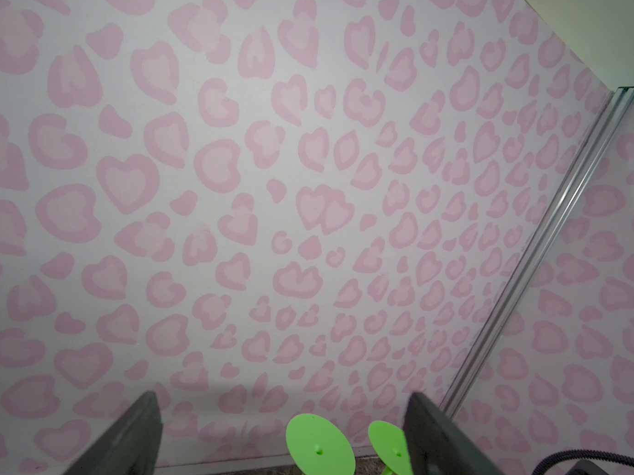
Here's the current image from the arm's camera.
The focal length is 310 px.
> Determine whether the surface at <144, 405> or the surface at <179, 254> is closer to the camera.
The surface at <144, 405>.
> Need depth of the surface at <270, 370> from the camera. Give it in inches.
23.2 inches.
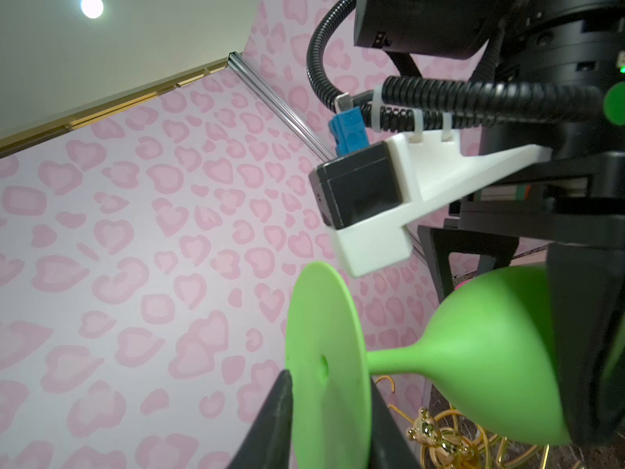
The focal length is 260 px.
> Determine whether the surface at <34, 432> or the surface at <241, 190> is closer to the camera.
The surface at <34, 432>.
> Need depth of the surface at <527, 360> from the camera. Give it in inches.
4.1 inches.
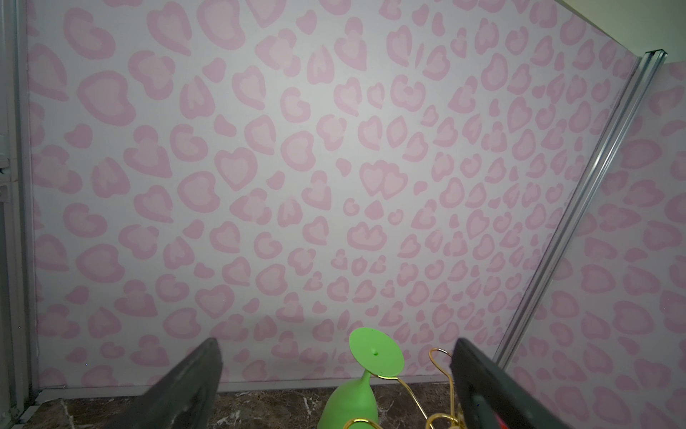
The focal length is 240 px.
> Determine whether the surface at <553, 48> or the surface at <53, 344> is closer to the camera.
The surface at <53, 344>.
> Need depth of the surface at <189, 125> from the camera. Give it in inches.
16.0 inches.
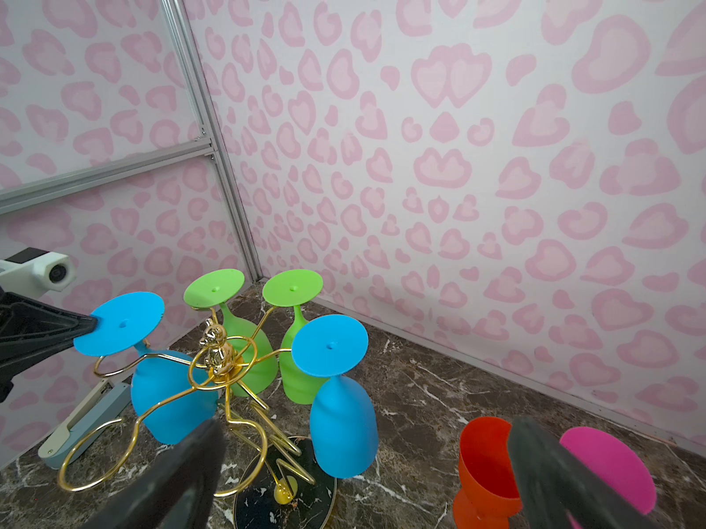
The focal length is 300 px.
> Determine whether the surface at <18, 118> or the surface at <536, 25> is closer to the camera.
The surface at <536, 25>.
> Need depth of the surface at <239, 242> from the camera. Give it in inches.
36.7 inches.
